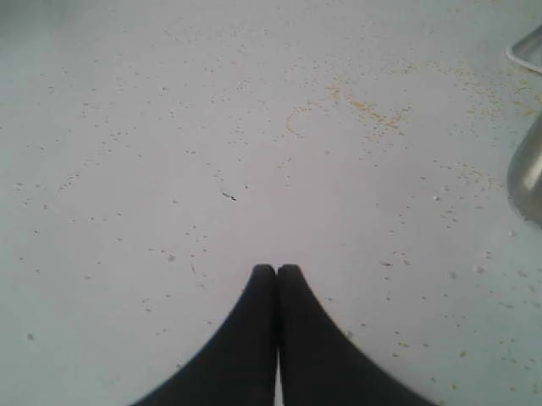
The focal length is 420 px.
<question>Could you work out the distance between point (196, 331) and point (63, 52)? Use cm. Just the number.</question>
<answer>40.8</answer>
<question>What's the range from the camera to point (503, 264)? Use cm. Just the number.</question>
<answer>27.6</answer>
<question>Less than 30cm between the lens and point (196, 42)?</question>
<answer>nope</answer>
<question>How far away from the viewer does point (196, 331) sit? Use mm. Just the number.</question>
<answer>243</answer>
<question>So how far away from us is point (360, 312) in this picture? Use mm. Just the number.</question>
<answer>251</answer>
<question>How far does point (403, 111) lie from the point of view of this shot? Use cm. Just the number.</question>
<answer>40.3</answer>
